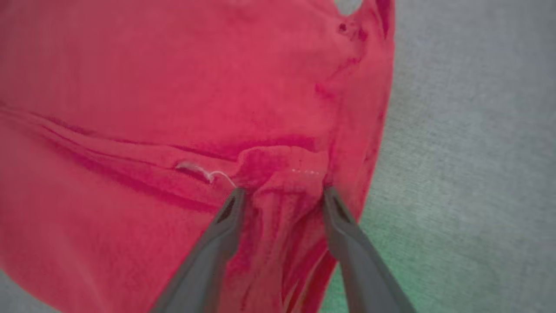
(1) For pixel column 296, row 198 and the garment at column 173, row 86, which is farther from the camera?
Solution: garment at column 173, row 86
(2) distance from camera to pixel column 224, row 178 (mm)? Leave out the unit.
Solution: 107
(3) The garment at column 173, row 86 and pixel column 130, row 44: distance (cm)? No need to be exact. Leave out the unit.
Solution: 5
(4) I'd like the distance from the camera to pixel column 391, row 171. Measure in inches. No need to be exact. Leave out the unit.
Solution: 4
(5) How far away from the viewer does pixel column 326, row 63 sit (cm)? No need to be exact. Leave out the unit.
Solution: 12
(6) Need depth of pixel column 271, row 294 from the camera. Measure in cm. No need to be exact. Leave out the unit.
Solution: 10
